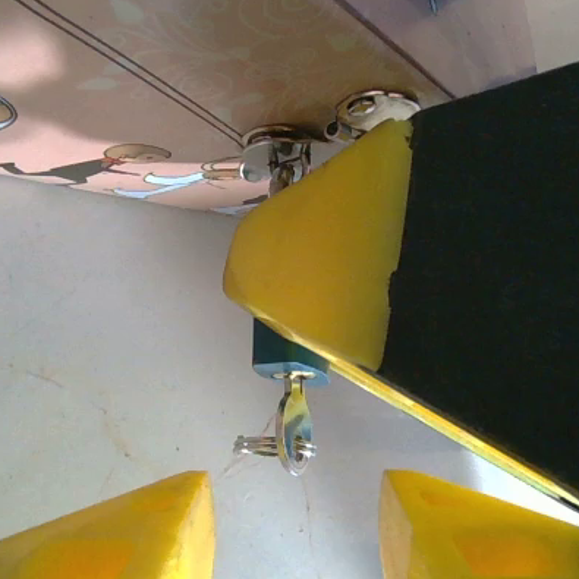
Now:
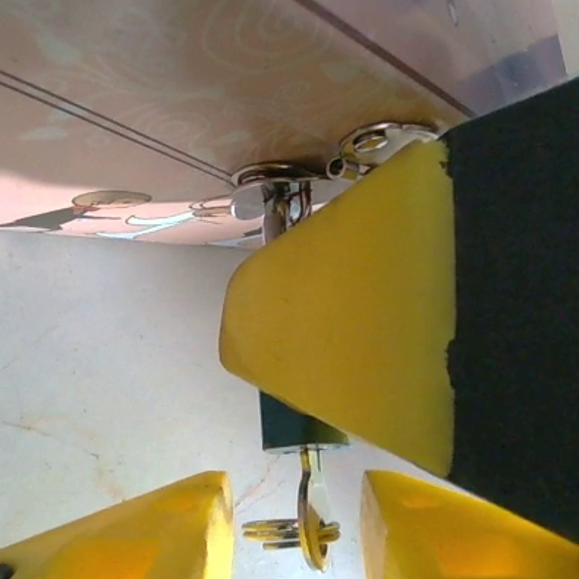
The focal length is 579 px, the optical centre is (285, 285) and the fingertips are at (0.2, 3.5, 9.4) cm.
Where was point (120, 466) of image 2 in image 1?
[125, 422]
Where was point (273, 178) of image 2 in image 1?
[278, 138]
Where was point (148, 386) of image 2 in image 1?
[152, 350]
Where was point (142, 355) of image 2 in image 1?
[148, 319]
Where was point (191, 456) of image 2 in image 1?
[187, 422]
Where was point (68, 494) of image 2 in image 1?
[78, 441]
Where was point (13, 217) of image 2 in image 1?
[50, 166]
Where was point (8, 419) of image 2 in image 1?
[30, 369]
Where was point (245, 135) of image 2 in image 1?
[259, 97]
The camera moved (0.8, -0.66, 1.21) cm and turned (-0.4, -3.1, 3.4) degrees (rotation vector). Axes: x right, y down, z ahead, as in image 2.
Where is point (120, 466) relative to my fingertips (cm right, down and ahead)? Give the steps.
Same point in image 1: (125, 422)
Lens distortion: small
Corrected for the turn = (125, 422) rotated by (0.4, 3.1, -3.4) degrees = (167, 424)
Shift in x = 167 - 120 = 47 px
Pixels from centre = 167 - 285 = -118 px
Depth = (focal length * move right - pixels from centre * move ahead) / shift = (579 * 0.8 - (-118) * 1.21) / 47 = (463.2 - (-142.78)) / 47 = 605.98 / 47 = 12.9 cm
Right of the camera = (x - centre x) * depth / focal length = (120 - 285) * 12.9 / 579 = -3.7 cm
Down from the camera = (y - centre y) * depth / focal length = (466 - 285) * 12.9 / 579 = 4.0 cm
Offset = (right, down, depth) - fingertips = (-3.7, 4.0, 12.9) - (0.2, 3.5, 9.4) = (-3.9, 0.5, 3.5) cm
If I closed now, would that point be between the fingertips? no
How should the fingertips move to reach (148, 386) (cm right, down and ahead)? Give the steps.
Same point in image 1: (152, 350)
Lens distortion: small
Corrected for the turn = (152, 350) rotated by (0.4, 3.1, -3.4) degrees = (189, 352)
Shift in x = 189 - 148 = 41 px
Pixels from centre = 189 - 285 = -96 px
Depth = (focal length * move right - pixels from centre * move ahead) / shift = (579 * 0.8 - (-96) * 1.21) / 41 = (463.2 - (-116.16)) / 41 = 579.36 / 41 = 14.1 cm
Right of the camera = (x - centre x) * depth / focal length = (148 - 285) * 14.1 / 579 = -3.3 cm
Down from the camera = (y - centre y) * depth / focal length = (386 - 285) * 14.1 / 579 = 2.5 cm
Offset = (right, down, depth) - fingertips = (-3.3, 2.5, 14.1) - (0.2, 3.5, 9.4) = (-3.5, -1.0, 4.7) cm
If I closed now, would that point be between the fingertips? no
